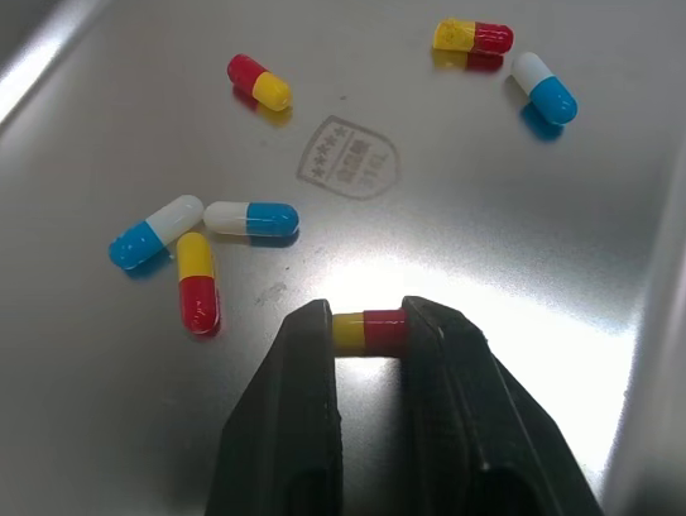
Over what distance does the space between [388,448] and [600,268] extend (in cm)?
5.9

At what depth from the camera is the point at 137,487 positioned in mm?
92

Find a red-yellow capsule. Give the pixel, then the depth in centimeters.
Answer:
(385,333), 10.0 centimeters

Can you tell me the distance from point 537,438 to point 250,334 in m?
0.060

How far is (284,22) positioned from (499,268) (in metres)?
0.088

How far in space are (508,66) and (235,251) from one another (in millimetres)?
85

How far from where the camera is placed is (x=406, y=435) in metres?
0.096

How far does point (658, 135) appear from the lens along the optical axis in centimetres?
12.2

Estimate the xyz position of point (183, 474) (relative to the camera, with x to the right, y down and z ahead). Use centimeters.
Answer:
(-3.0, 4.1, 9.3)

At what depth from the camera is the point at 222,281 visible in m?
0.109

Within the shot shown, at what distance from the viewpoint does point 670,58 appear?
0.432ft

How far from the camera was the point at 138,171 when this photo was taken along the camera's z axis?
11.8 cm

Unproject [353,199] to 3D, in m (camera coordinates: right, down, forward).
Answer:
(0.002, -0.014, 0.116)

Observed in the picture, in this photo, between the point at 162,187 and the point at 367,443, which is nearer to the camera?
the point at 367,443

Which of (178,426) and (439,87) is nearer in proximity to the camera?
(178,426)

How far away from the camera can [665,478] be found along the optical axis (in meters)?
0.095

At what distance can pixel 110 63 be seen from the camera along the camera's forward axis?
0.426ft
